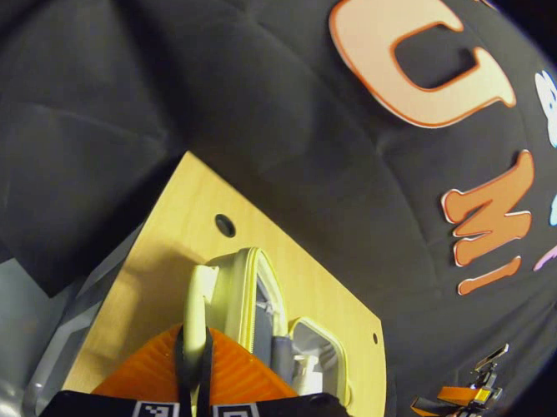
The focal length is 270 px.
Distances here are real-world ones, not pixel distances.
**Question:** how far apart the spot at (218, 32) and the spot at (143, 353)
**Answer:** 47.3 centimeters.

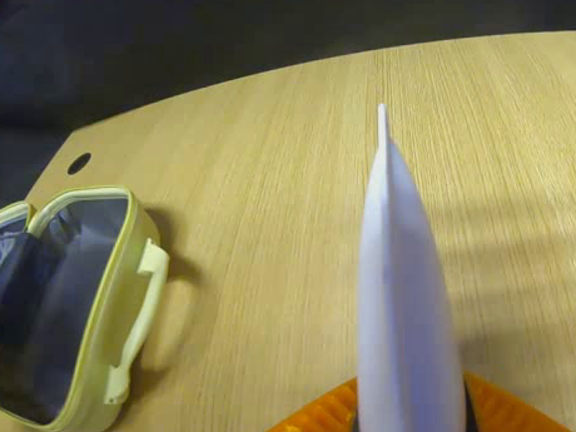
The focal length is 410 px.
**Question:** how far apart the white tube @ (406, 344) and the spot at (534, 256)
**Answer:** 22.3 centimeters.

